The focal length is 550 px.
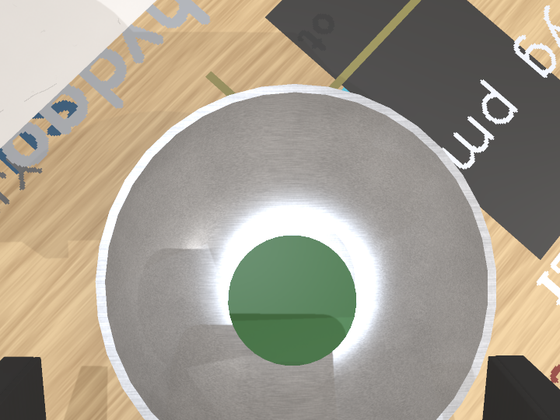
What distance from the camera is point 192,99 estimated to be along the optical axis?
0.764 ft

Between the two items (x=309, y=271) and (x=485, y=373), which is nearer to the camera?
(x=309, y=271)

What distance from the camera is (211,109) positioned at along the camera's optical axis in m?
0.189

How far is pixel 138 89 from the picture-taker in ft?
0.761

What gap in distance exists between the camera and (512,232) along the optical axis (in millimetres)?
234

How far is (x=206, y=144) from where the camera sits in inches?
7.99

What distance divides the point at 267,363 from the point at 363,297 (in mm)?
46

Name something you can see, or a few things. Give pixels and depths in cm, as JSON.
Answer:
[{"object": "cylinder", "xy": [292, 300], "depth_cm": 17.5}, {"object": "bowl", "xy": [324, 194], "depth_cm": 22.5}]

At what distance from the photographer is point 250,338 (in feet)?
0.565

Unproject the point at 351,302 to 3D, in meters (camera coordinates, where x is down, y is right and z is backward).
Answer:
(0.030, 0.023, -0.176)

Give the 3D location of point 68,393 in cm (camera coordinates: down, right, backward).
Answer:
(7.1, -8.1, -21.2)

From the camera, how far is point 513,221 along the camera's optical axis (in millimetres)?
235

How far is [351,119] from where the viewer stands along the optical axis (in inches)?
7.99

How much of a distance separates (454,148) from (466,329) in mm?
82

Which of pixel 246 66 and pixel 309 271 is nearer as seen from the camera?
pixel 309 271

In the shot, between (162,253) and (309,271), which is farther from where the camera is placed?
(162,253)

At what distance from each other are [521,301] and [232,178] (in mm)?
130

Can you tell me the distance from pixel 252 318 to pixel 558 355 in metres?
0.137
